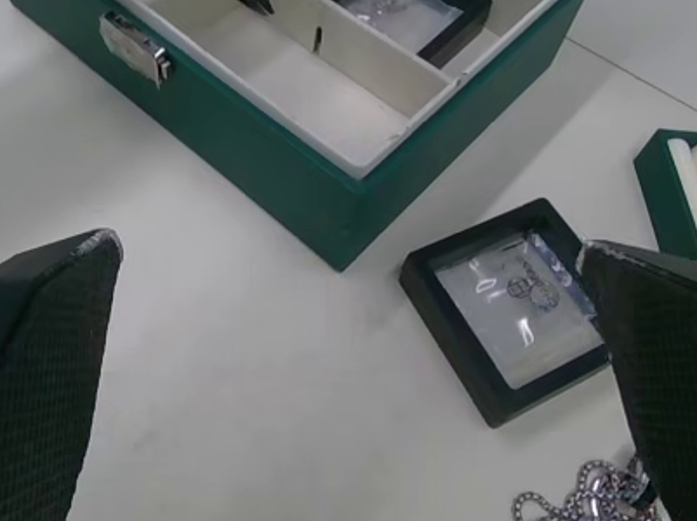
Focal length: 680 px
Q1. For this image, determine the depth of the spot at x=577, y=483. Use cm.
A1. 24.5 centimetres

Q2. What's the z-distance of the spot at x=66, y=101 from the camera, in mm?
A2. 297 millimetres

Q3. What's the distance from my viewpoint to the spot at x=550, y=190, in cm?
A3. 30.5 centimetres

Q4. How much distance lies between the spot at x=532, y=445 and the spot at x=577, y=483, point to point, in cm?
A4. 1.9 centimetres

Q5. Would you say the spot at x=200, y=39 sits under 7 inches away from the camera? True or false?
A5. False

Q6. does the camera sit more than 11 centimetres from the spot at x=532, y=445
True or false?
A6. True

